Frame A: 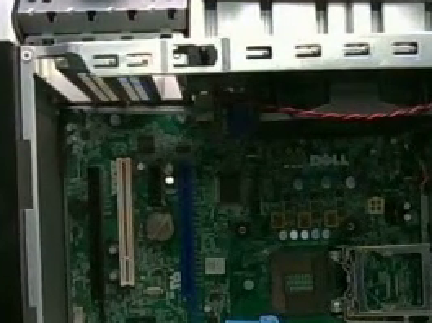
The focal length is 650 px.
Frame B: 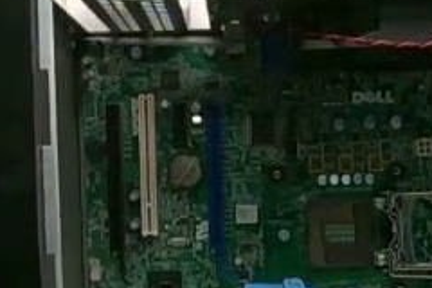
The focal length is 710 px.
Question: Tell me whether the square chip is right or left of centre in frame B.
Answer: right

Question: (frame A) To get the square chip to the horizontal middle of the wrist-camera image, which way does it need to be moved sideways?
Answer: left

